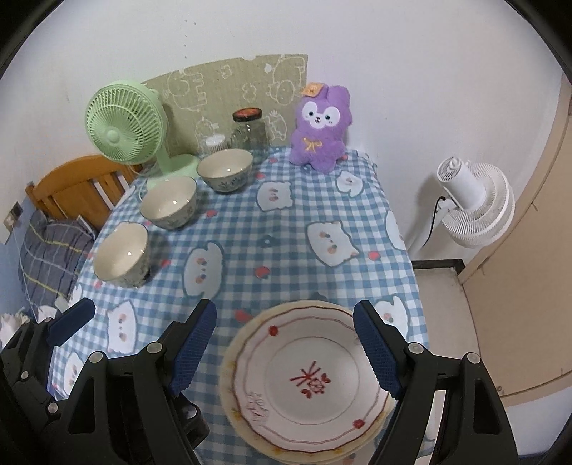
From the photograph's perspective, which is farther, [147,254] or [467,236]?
[467,236]

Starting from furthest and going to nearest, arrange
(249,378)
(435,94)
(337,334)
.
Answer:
(435,94) → (337,334) → (249,378)

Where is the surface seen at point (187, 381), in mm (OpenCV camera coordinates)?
(-39, 55, 71)

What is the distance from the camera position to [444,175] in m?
0.472

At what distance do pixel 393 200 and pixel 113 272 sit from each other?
2.832ft

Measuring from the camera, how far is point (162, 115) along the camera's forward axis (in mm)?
329

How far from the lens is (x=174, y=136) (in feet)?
1.794

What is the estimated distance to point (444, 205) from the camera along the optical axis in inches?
20.86

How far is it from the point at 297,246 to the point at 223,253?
5.11 inches

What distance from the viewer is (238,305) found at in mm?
319

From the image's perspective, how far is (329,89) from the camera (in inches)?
16.63

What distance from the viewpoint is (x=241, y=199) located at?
465 mm

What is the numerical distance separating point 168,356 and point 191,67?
2.032 feet

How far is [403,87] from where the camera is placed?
1.352 feet

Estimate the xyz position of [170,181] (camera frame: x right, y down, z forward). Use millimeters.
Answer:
(-246, -139, 416)

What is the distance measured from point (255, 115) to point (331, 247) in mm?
343

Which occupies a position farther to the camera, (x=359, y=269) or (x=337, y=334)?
(x=359, y=269)

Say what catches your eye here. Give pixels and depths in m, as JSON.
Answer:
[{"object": "checked tablecloth", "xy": [279, 229], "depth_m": 0.405}, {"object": "white floor fan", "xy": [472, 206], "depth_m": 0.463}]
